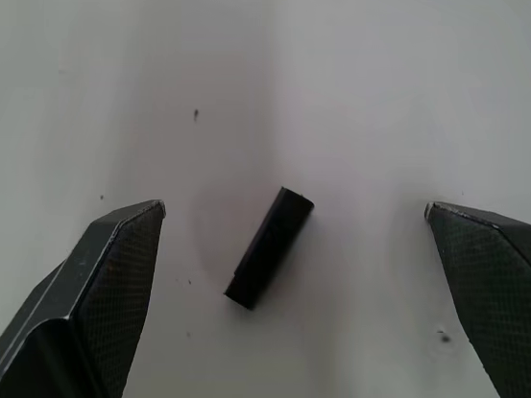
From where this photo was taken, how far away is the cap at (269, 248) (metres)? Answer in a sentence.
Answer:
Measured from the camera, the cap at (269, 248) is 0.106 metres away.
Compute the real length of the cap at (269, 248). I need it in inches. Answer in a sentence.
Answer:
The maximum extent of the cap at (269, 248) is roughly 1.4 inches.
